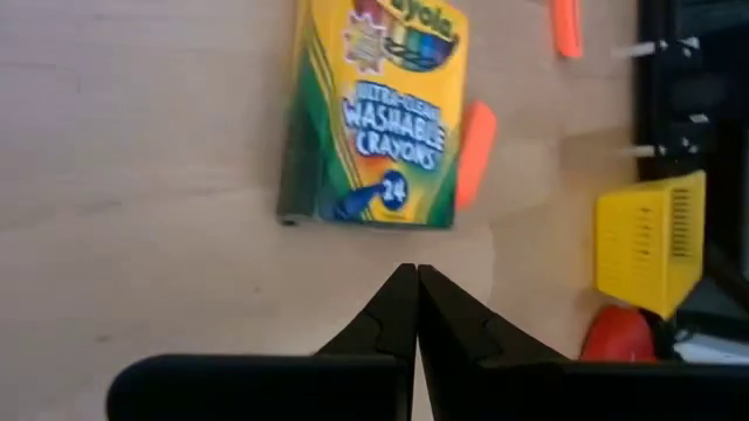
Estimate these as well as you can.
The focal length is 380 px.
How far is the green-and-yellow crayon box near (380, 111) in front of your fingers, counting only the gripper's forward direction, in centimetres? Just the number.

5.3

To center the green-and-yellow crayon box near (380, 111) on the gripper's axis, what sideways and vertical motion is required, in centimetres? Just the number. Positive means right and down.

[-0.9, -4.3]

